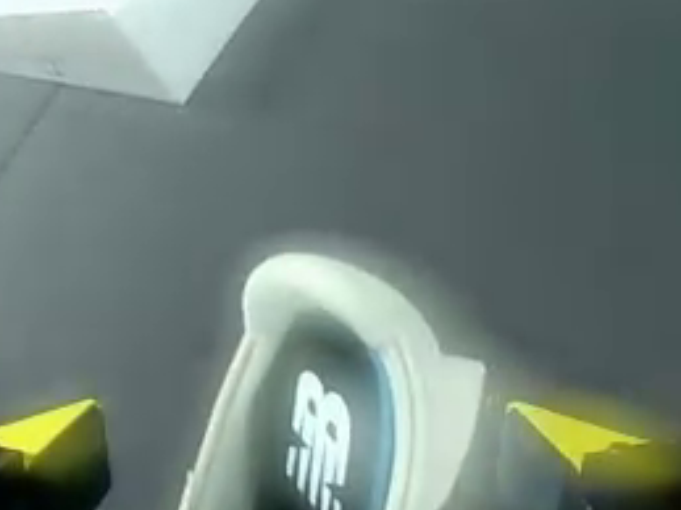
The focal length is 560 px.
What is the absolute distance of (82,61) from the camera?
419 millimetres

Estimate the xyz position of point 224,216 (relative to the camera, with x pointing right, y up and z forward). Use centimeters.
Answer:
(-7.3, 2.4, 34.3)

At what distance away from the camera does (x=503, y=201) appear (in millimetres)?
286

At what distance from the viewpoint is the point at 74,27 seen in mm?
369

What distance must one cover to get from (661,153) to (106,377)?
35.2 cm

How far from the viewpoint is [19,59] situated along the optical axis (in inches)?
19.24

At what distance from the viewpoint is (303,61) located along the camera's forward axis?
0.38 metres

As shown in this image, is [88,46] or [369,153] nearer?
[369,153]

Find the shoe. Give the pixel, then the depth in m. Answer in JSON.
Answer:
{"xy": [303, 495], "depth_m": 0.186}

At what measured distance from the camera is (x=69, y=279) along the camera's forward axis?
36.8 centimetres

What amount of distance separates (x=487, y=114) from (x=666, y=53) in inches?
4.96

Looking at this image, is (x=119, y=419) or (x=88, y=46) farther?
(x=88, y=46)

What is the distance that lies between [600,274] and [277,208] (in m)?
0.19

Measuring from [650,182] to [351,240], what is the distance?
0.552 feet

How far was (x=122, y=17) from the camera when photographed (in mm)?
334

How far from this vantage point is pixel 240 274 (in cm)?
32.2

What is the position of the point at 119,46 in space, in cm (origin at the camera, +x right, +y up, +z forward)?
(-16.2, 15.2, 36.4)
